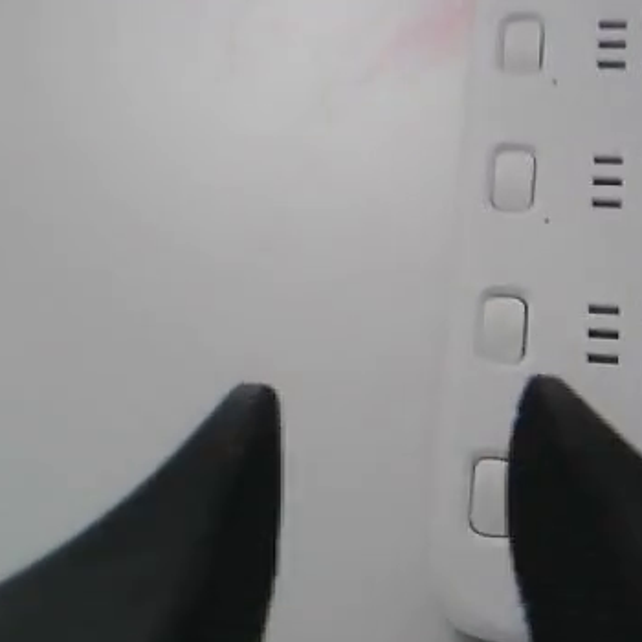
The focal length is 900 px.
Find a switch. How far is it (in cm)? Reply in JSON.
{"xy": [490, 474], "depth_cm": 21.4}
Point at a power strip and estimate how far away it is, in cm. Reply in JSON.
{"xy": [593, 171], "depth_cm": 23.4}
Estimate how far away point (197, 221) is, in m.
0.286
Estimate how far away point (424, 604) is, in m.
0.236
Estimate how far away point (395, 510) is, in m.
0.246
